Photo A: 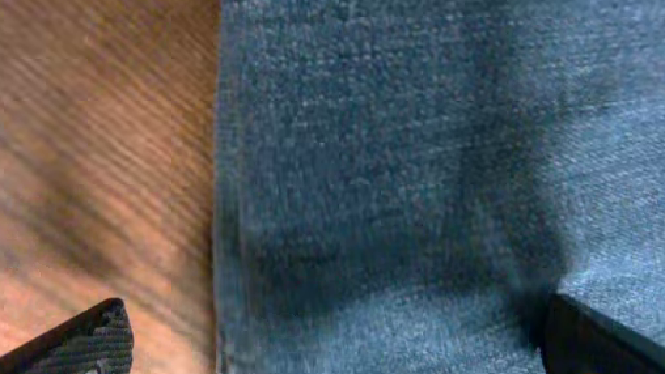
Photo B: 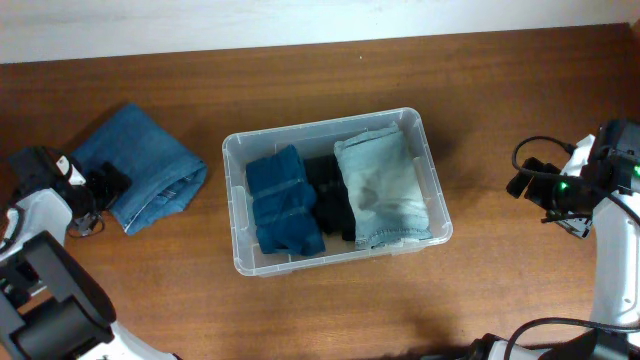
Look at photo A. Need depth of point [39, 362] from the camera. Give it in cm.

It's 6.9 centimetres away.

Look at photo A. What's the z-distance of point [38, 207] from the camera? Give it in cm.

The depth is 10.8 centimetres.

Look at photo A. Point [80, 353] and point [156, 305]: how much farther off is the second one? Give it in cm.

By about 4.1 centimetres.

